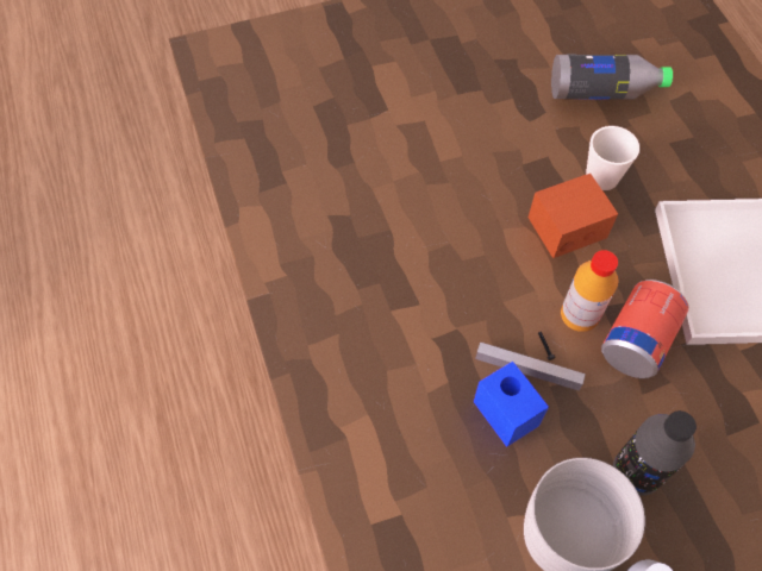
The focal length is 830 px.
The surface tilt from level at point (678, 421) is 0 deg.
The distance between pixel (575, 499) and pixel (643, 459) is 11.4 cm.
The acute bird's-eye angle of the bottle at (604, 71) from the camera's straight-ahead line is 90 deg.
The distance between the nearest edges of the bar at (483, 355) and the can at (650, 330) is 3.8 cm.
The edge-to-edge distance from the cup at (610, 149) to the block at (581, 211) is 2.0 cm.
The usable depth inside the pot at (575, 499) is 9.9 cm.
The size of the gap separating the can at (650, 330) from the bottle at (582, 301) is 1.8 cm.
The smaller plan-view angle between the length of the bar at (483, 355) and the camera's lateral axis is 19 deg.
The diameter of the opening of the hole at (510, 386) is 2.5 cm.
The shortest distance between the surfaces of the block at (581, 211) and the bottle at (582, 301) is 6.5 cm.
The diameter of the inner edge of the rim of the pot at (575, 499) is 11.5 cm.
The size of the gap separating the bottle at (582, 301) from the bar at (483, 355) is 6.9 cm.
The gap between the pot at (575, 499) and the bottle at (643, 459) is 3.0 cm.
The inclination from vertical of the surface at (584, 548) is 90 deg.
